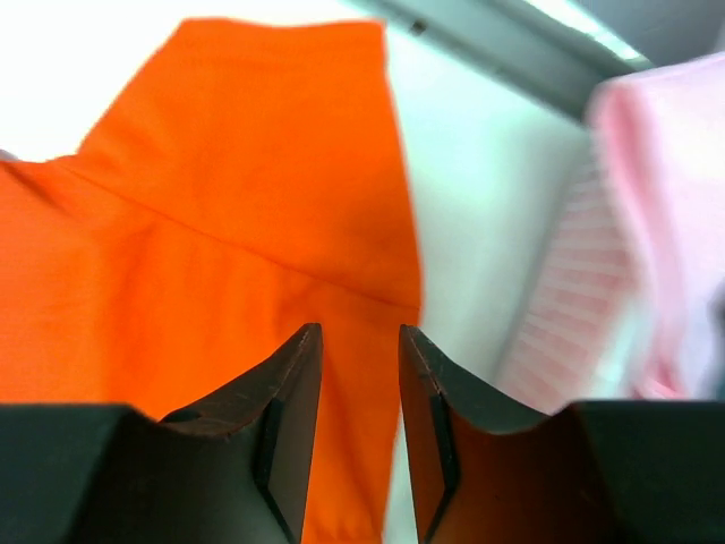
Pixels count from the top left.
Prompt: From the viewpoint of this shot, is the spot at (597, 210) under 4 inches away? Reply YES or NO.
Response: NO

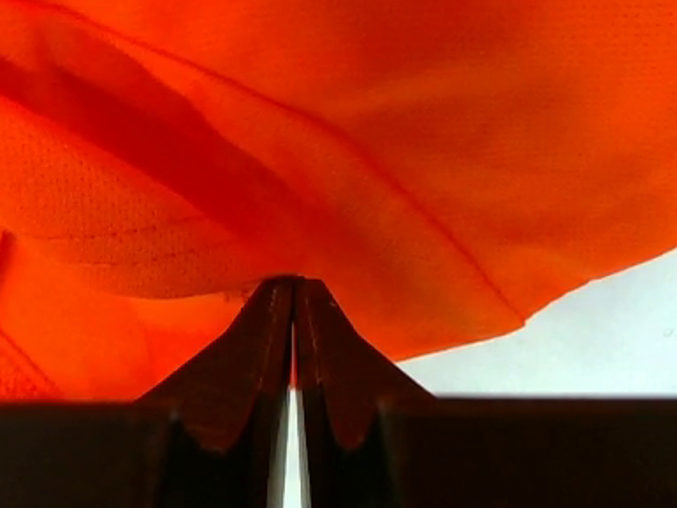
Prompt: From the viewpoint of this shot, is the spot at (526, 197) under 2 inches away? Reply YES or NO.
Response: NO

